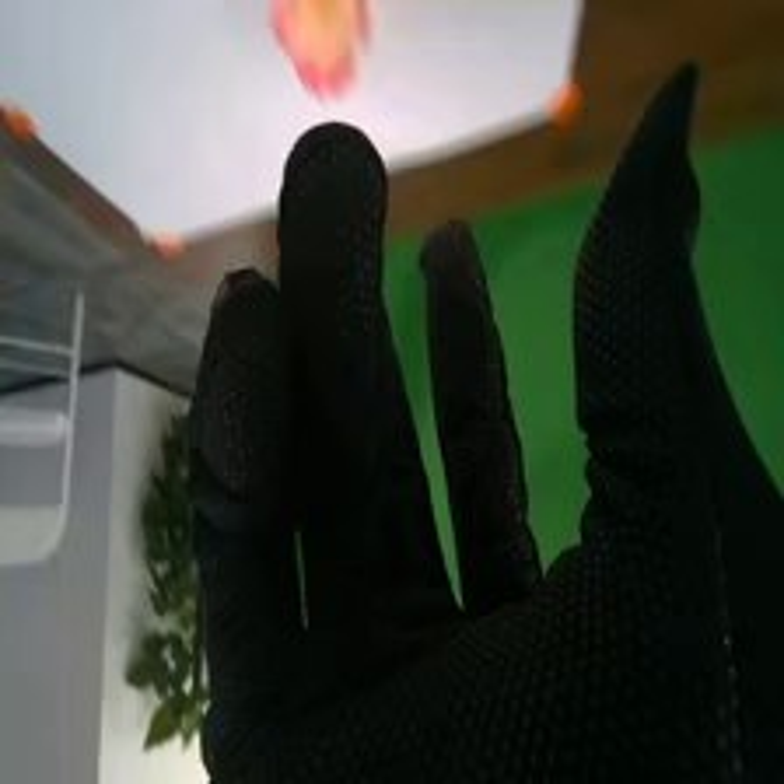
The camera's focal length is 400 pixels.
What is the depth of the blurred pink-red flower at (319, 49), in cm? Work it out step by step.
Physical size ≈ 3.8 cm
Opposite edges: (281, 49), (365, 49)
Size in the image = 365 − 281 = 84 px
Depth = focal length × physical size / size in the image = 400 × 3.8 / 84 = 18.1 cm
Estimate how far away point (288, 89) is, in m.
0.216
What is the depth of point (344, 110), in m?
0.231
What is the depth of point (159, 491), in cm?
273.4
